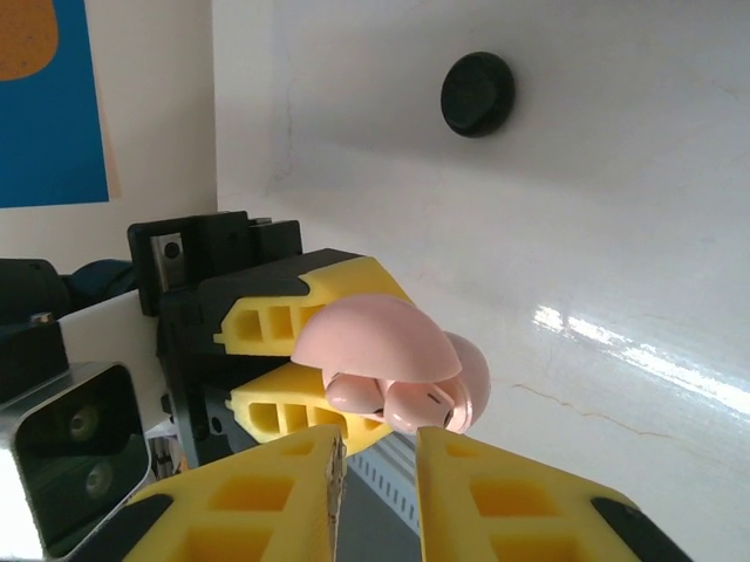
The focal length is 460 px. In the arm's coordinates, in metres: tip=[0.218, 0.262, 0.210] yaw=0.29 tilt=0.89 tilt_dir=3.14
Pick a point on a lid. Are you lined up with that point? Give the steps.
Lid: pixel (369, 334)
Spot straight below the gripper: (471, 400)
Error right in the image ≈ -0.015 m
Error up in the image ≈ 0.018 m
Image right, in the arm's axes = (cos(yaw), sin(yaw)) = (cos(0.29), sin(0.29)) = (0.958, 0.286)
Image up, in the arm's axes = (-sin(yaw), cos(yaw)) = (-0.286, 0.958)
Move = error right × image right + error up × image up = -0.015 × (0.958, 0.286) + 0.018 × (-0.286, 0.958) = (-0.020, 0.013) m
Target = tip + move = (0.218, 0.262) + (-0.020, 0.013) = (0.198, 0.275) m
Length of the move = √((-0.020)² + 0.013²) = 0.024 m
Lined up (within 0.02 m)? 0.024 ≥ 0.02, so no
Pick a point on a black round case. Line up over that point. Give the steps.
Black round case: pixel (477, 94)
Spot straight below the gripper: (471, 400)
Error right in the image ≈ -0.121 m
Error up in the image ≈ 0.099 m
Image right, in the arm's axes = (cos(yaw), sin(yaw)) = (cos(0.29), sin(0.29)) = (0.958, 0.286)
Image up, in the arm's axes = (-sin(yaw), cos(yaw)) = (-0.286, 0.958)
Move = error right × image right + error up × image up = -0.121 × (0.958, 0.286) + 0.099 × (-0.286, 0.958) = (-0.144, 0.060) m
Target = tip + move = (0.218, 0.262) + (-0.144, 0.060) = (0.074, 0.322) m
Length of the move = √((-0.144)² + 0.060²) = 0.156 m
Lined up before moving (within 0.02 m)? 0.156 ≥ 0.02, so no
